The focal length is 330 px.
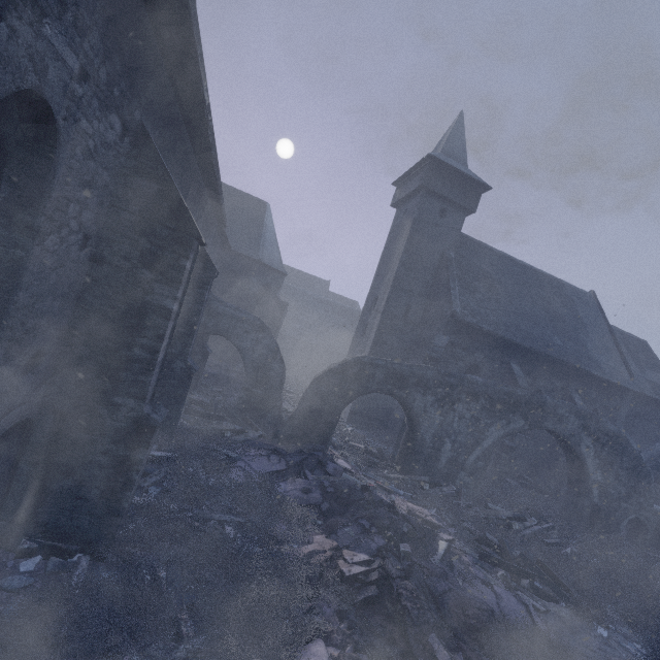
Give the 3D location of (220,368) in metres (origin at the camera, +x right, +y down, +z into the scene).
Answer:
(-6.32, 2.23, 19.00)

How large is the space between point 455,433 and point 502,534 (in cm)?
330

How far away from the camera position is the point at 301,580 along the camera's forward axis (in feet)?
17.6

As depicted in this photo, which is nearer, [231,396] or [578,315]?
[231,396]

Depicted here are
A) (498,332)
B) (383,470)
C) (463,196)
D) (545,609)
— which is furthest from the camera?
(463,196)

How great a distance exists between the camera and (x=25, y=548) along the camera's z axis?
4547mm

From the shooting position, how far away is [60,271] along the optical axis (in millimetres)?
3980

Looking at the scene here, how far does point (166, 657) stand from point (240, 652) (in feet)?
2.70

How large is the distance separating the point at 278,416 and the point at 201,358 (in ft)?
12.9

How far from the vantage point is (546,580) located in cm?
809

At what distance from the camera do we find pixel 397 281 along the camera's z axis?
59.9ft

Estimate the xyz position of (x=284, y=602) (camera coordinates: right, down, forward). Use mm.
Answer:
(-657, 3904, 4723)

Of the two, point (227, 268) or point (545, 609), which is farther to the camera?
point (227, 268)

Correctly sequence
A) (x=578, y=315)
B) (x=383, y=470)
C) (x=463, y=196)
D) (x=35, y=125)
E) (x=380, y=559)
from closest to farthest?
1. (x=35, y=125)
2. (x=380, y=559)
3. (x=383, y=470)
4. (x=463, y=196)
5. (x=578, y=315)

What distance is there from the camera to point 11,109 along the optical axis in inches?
118

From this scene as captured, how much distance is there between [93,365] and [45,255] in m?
1.73

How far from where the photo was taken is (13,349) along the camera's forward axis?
143 inches

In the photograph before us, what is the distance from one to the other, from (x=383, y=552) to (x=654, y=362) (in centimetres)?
2798

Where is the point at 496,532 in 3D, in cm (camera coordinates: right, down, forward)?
(512, 623, 1015)

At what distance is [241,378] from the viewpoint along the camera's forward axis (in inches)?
725

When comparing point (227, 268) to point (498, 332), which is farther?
point (227, 268)

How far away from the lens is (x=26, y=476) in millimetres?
4594

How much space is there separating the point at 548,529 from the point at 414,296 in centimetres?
1168
